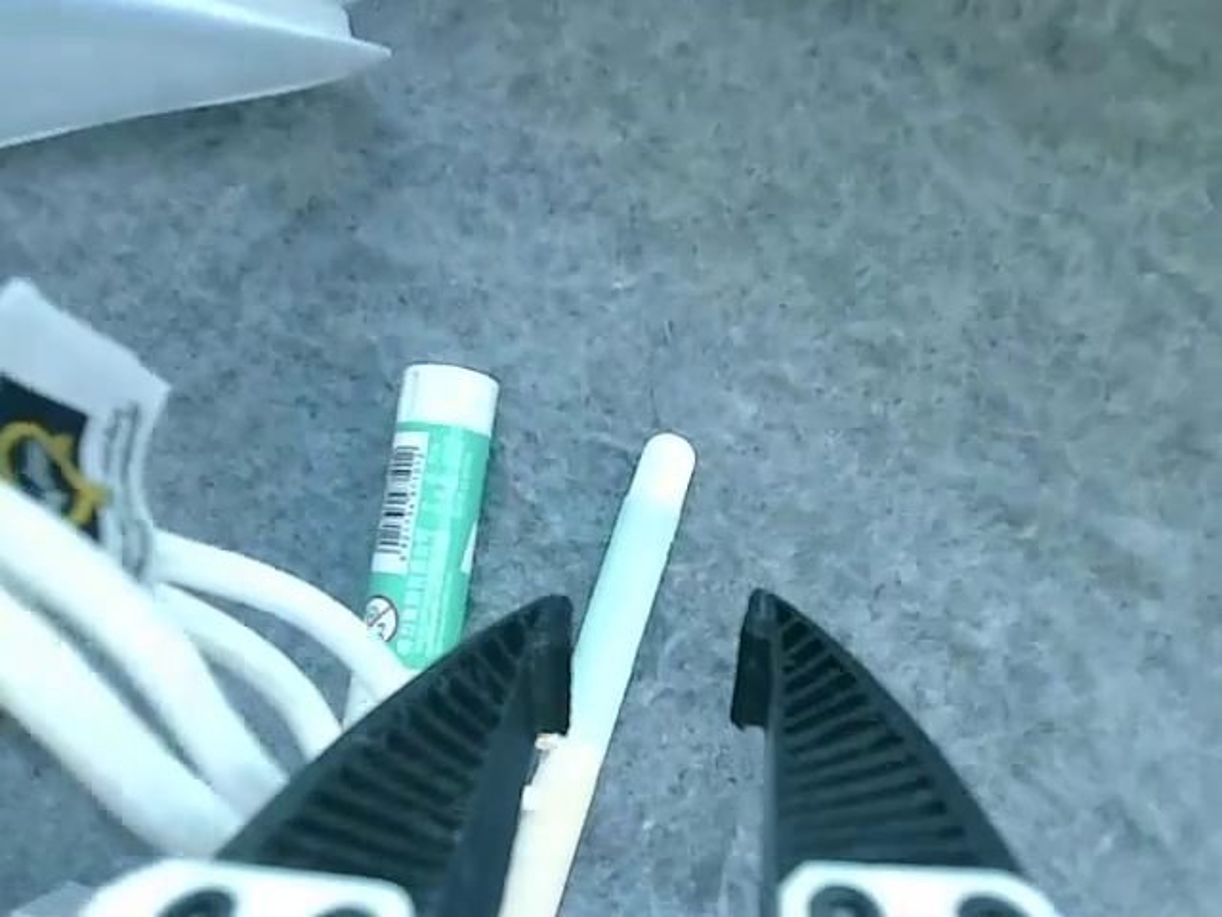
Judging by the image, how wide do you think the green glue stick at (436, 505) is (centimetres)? about 1.9 centimetres
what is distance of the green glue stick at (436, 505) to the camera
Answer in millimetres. about 168 millimetres
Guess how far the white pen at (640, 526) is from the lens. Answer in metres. about 0.172 metres
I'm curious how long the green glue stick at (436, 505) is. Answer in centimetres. about 5.8 centimetres
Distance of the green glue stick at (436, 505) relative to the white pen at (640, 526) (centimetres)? about 4.0 centimetres
